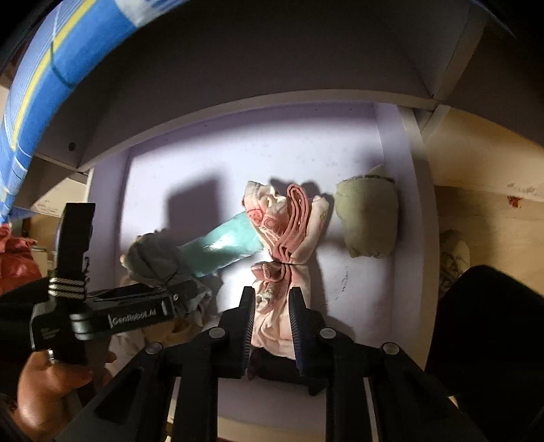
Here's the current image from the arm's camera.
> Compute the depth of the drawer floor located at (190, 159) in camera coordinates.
257 mm
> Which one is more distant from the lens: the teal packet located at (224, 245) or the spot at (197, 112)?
The teal packet located at (224, 245)
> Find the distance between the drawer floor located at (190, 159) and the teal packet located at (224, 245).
142 mm
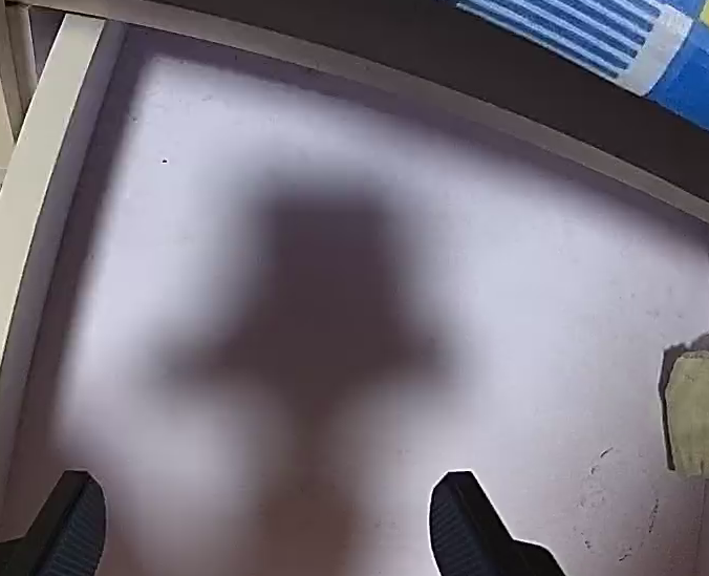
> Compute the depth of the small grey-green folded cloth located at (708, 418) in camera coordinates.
333 mm
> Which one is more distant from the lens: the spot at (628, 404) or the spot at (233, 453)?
The spot at (628, 404)
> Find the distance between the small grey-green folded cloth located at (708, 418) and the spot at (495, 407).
140 mm
